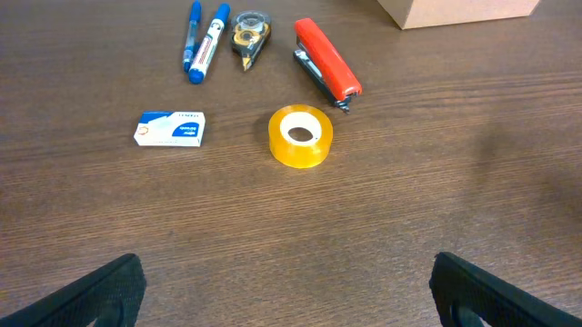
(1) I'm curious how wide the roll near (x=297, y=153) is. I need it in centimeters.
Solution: roughly 5.1 centimeters
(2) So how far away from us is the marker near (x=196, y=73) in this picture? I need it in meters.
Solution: 0.288 meters.
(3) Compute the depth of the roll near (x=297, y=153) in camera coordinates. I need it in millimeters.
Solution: About 236 millimeters from the camera.
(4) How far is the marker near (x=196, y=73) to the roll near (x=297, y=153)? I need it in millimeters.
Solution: Approximately 137 millimeters.
